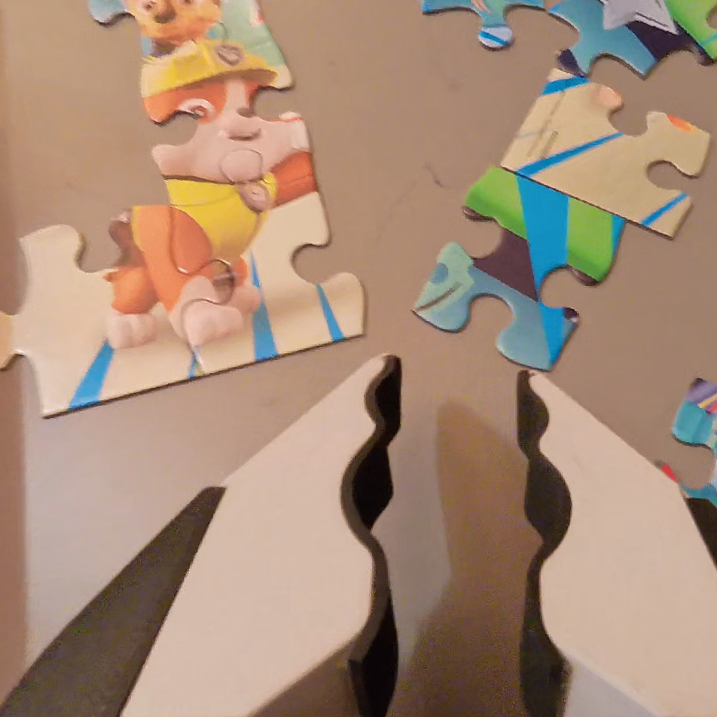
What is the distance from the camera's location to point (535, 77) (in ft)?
0.703

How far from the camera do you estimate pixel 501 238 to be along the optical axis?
18.8cm

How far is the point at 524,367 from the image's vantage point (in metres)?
0.170

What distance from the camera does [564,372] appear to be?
0.167m

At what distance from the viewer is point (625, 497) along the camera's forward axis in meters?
0.086

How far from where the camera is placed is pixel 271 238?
0.648 ft

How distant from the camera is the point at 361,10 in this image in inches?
9.31

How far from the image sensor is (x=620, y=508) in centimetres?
8.4
